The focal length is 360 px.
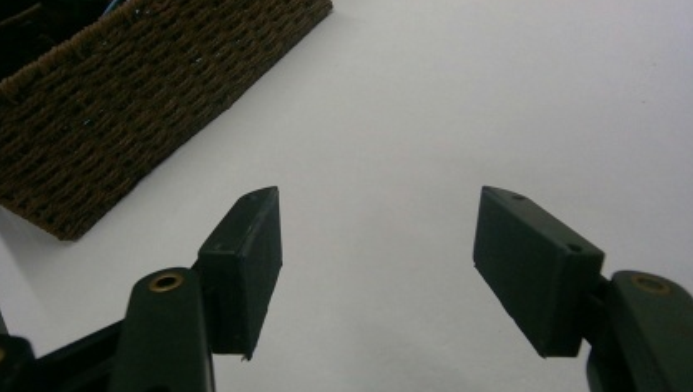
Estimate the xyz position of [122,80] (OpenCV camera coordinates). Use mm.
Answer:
(-184, -95, 294)

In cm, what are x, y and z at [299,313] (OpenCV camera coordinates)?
(-2.7, 6.9, 21.2)

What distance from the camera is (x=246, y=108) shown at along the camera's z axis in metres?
0.360

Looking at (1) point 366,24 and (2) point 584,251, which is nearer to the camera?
(2) point 584,251

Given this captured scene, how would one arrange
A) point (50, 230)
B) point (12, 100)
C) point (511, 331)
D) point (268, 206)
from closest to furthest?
point (268, 206), point (511, 331), point (12, 100), point (50, 230)

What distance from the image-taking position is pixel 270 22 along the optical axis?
373mm

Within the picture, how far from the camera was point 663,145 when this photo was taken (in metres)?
0.208

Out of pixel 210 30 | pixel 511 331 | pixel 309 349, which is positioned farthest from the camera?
pixel 210 30

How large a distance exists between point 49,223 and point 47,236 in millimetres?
49

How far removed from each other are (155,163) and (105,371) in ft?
1.041

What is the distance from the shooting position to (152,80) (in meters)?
0.310

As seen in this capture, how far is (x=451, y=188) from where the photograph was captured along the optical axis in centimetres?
23.3

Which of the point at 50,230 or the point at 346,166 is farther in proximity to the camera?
the point at 50,230

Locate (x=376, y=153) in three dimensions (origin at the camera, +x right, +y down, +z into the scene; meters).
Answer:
(0.022, -0.032, 0.271)

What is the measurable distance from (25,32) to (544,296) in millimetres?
586

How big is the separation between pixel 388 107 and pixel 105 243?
0.859ft

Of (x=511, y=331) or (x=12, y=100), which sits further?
(x=12, y=100)

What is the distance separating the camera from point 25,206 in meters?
0.277

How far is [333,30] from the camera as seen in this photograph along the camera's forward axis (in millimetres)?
405

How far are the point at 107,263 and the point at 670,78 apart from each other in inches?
16.74

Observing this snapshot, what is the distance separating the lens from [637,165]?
20.5cm

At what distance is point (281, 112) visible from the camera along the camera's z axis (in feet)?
1.113

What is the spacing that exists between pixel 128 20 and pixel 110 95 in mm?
61
